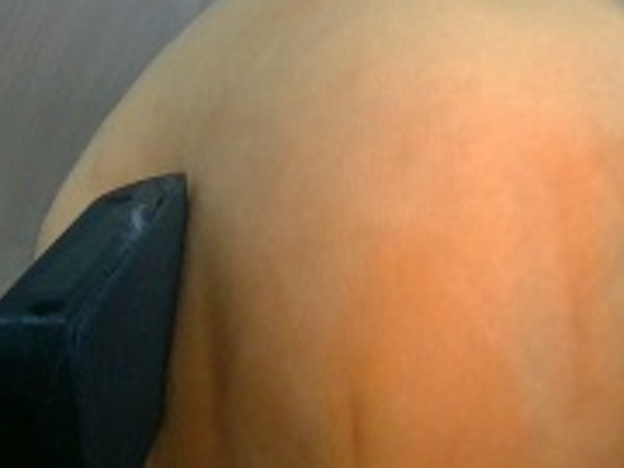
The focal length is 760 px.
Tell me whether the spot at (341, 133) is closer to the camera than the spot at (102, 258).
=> No.
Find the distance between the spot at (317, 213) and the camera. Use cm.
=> 11.4
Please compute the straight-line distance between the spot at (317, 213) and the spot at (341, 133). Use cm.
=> 1.4
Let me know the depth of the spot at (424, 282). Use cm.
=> 10.7
